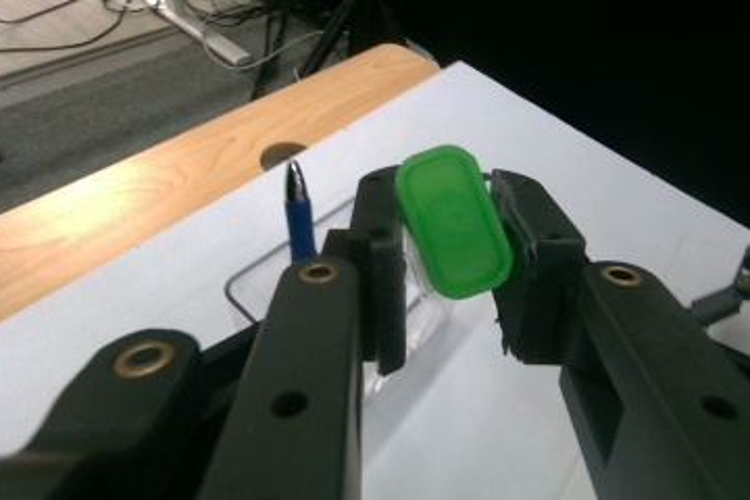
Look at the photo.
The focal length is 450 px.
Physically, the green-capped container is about 32 mm in length.
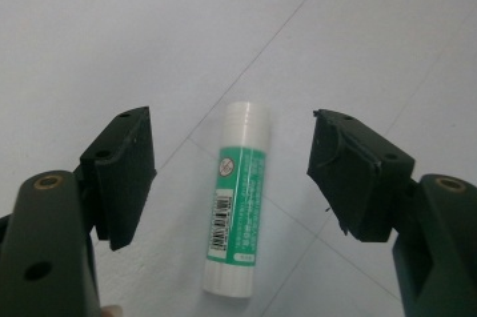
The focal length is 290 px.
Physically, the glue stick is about 94 mm in length.
